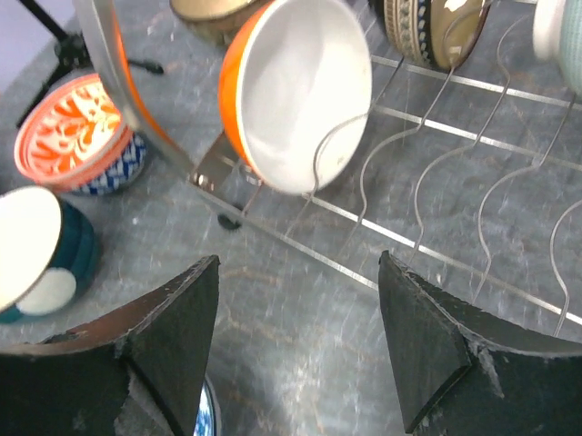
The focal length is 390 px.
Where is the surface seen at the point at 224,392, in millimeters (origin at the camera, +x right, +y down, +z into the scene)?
(-45, 119, 268)

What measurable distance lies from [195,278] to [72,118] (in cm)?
35.0

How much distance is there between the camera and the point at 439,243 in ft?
0.87

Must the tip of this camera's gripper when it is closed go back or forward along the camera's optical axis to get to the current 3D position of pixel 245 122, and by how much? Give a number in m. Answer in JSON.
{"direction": "forward", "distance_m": 0.069}

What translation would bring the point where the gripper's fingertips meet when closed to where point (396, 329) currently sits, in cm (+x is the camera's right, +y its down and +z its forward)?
(2.9, 1.7, -3.1)

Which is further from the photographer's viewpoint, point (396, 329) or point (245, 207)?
point (245, 207)

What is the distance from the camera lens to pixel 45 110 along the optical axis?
0.38 metres

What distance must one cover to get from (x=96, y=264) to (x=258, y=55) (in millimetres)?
251

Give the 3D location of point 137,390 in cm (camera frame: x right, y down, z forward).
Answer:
(-2.9, 3.3, 7.6)

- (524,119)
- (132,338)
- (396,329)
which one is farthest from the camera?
(524,119)

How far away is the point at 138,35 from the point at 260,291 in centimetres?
40.5

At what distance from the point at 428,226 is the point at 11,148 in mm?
501

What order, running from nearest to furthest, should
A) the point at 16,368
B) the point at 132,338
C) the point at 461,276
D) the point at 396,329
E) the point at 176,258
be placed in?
the point at 16,368, the point at 132,338, the point at 396,329, the point at 461,276, the point at 176,258

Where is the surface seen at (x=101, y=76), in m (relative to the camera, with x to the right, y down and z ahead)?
(-0.100, -0.075, 0.210)

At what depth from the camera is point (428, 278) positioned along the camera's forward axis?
0.26 m

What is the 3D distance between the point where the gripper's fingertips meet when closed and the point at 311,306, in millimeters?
134

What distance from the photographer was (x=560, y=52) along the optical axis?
20.5 cm

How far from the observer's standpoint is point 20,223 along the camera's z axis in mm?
324

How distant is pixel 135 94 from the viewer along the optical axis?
0.22 meters

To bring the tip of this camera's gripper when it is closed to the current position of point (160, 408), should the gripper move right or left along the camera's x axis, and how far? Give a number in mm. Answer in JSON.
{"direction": "left", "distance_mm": 32}

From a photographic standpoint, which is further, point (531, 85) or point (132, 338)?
point (531, 85)

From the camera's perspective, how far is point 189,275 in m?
0.12

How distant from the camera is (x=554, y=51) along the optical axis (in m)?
0.22

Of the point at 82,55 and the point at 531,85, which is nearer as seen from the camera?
the point at 531,85

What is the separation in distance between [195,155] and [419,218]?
21.9 cm

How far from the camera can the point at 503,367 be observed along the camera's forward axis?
0.06 metres

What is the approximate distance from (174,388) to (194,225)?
9.99 inches
